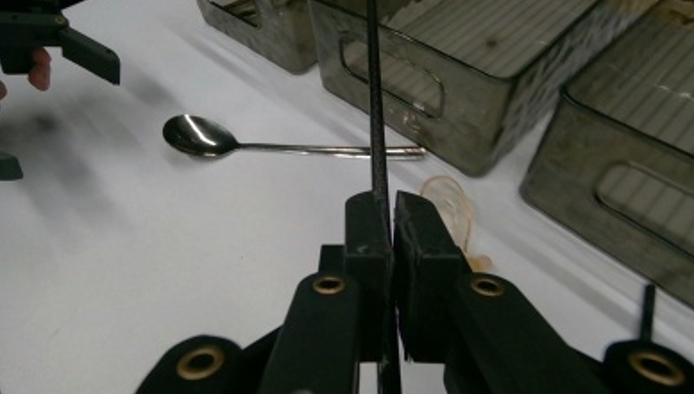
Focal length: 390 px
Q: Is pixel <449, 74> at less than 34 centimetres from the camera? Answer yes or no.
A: yes
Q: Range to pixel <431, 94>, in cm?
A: 22.3 centimetres
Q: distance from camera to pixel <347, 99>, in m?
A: 0.292 metres
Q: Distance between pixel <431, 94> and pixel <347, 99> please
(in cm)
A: 8.6 centimetres
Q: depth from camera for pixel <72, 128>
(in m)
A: 0.316 metres
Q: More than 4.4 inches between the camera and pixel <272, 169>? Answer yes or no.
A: yes
